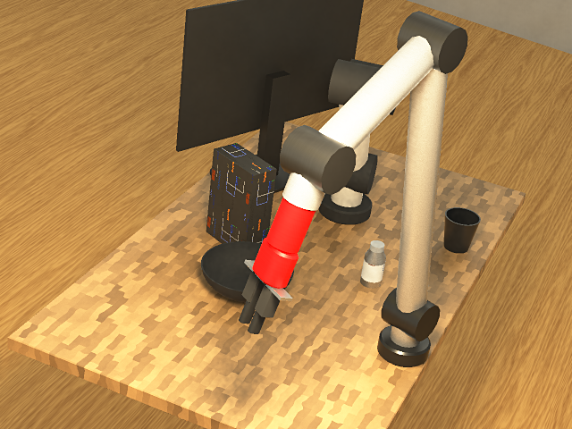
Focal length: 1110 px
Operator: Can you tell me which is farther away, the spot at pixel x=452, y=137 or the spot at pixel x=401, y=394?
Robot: The spot at pixel x=452, y=137
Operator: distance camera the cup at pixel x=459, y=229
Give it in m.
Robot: 2.50 m
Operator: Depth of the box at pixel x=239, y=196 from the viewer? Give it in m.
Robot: 2.36 m
